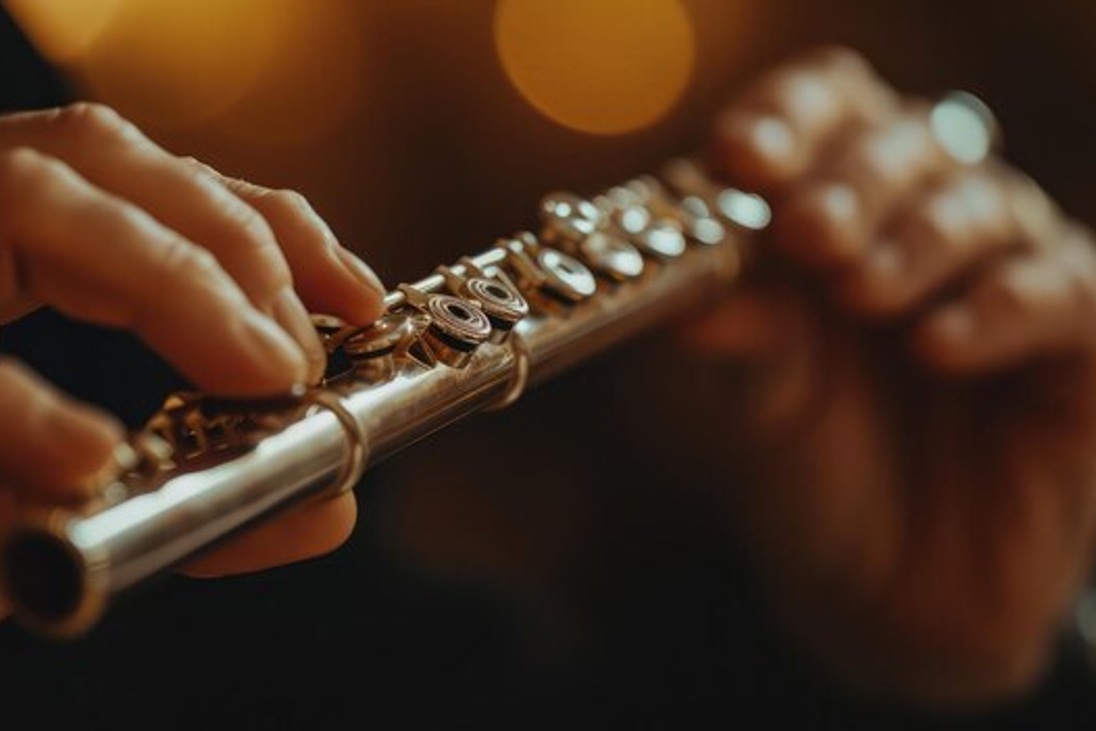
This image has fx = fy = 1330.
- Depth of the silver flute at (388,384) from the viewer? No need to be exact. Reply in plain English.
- I'd estimate 307 millimeters.
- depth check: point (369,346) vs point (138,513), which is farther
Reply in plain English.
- Farther: point (369,346)
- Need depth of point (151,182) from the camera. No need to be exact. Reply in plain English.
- 277 millimeters from the camera.
